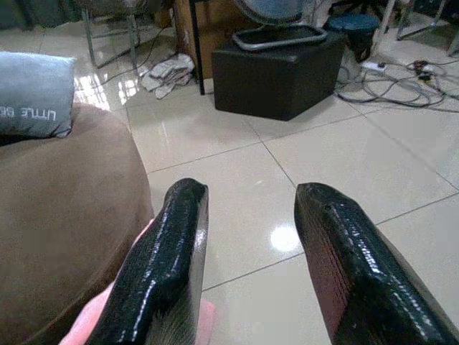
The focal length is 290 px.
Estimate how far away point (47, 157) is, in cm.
62.7
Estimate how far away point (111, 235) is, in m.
0.544
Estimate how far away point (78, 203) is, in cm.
55.0
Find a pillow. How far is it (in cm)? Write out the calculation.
Location: (37, 89)
Opposite edges: (37, 54), (37, 136)
Apparent size = 136 - 54 = 82 px
True size ≈ 20.3 cm
Depth = focal length * true size / apparent size = 290 * 20.3 / 82 = 71.8 cm
